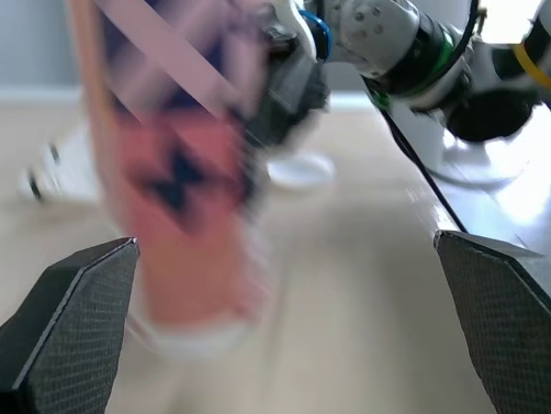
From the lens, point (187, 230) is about 15.0 centimeters away.
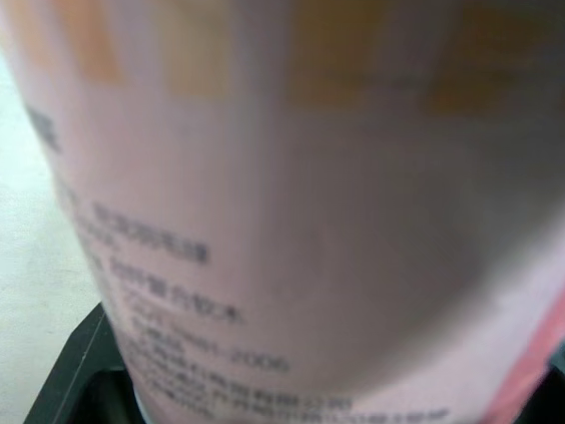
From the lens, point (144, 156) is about 6.2 centimeters away.
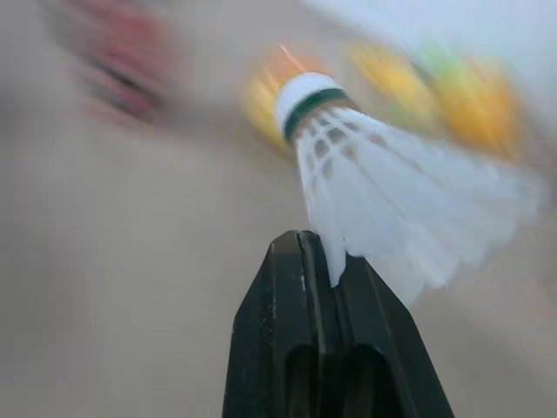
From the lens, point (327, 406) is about 6.0 centimeters away.
